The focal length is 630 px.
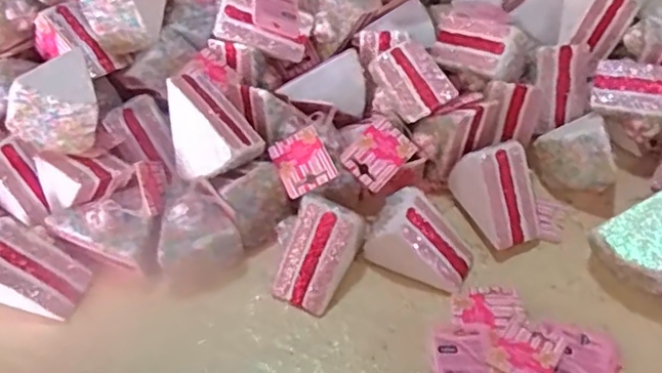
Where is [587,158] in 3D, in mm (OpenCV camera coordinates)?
(236, -26, 577)

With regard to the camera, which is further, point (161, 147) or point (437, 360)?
point (161, 147)

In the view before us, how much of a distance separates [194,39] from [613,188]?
444mm

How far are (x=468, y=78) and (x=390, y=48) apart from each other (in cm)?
8.2

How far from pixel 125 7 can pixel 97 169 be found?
0.501 feet

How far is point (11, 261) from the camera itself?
0.519m

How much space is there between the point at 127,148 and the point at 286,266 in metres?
0.190

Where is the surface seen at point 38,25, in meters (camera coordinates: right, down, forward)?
(-0.286, -0.158, 0.614)

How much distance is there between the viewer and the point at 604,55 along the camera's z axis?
0.649 meters

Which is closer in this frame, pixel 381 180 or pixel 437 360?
pixel 437 360

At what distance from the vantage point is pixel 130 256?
534mm

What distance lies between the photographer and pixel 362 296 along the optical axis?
21.42 inches

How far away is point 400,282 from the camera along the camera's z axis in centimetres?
55.8

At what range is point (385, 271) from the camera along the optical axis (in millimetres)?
560

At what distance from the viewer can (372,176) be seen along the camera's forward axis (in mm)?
565

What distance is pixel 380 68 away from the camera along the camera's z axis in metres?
0.602

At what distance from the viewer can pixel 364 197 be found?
0.603m

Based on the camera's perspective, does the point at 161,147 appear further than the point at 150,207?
Yes

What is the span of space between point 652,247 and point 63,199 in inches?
20.26

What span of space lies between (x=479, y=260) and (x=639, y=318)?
5.59 inches

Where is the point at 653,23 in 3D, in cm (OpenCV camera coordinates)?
(30.8, -15.6, 60.0)
